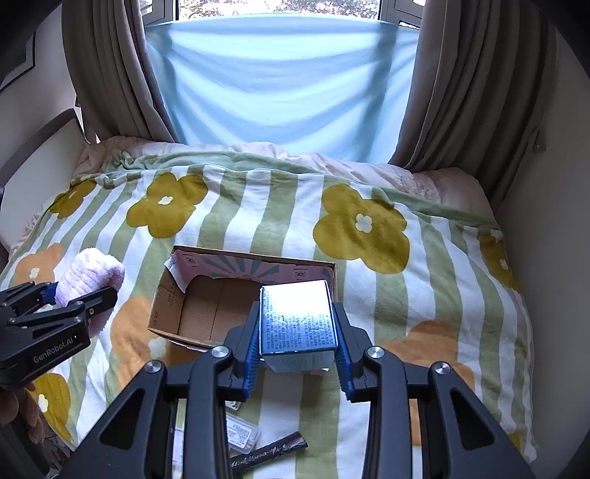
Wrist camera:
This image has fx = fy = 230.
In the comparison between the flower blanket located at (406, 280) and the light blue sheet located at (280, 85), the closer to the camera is the flower blanket.
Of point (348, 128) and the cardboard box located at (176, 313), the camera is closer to the cardboard box located at (176, 313).
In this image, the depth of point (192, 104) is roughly 0.767 m.
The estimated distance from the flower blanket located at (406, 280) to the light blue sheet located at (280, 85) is 0.830 m.
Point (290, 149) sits 0.947 m from the camera.
